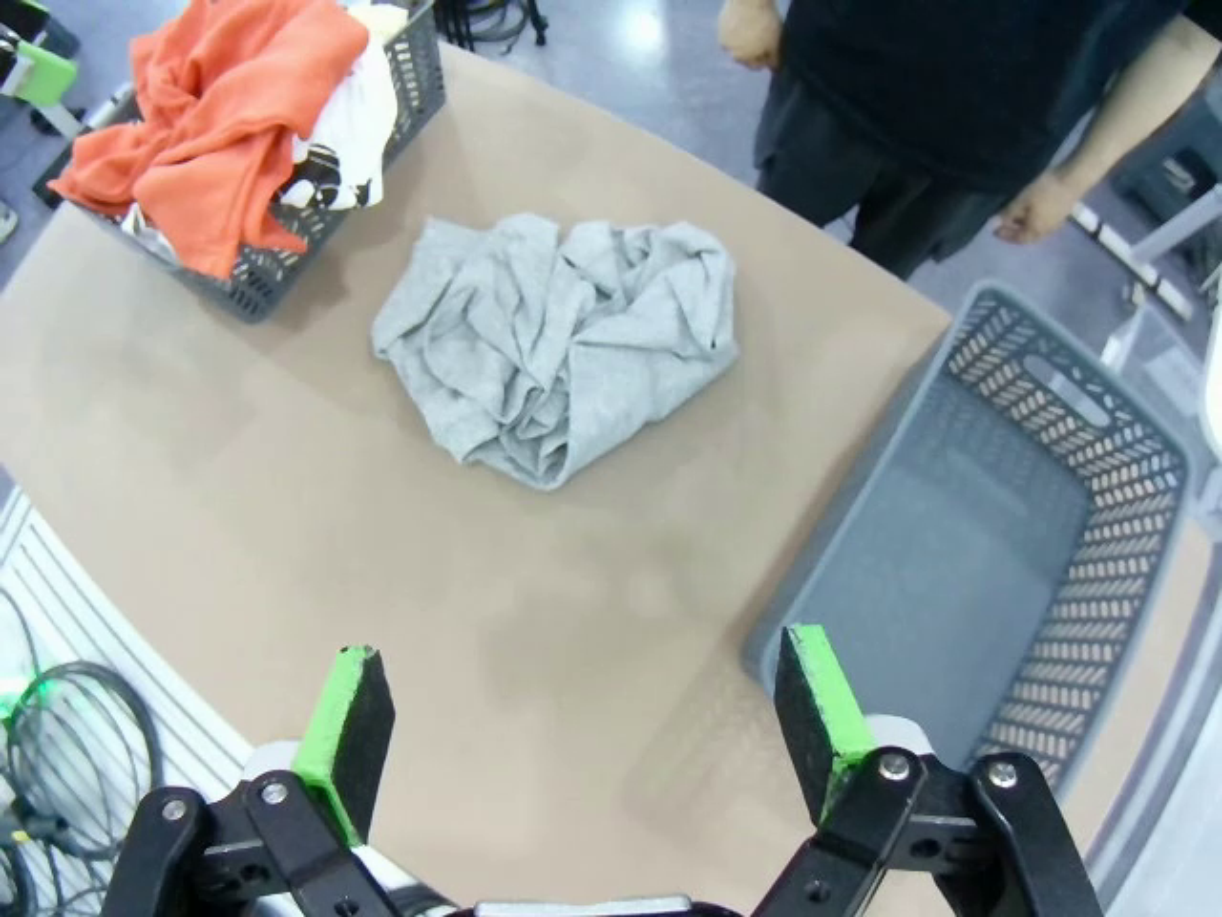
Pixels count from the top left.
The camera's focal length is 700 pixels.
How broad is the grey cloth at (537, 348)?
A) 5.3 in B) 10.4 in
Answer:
B)
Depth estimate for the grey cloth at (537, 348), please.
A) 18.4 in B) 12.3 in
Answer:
A)
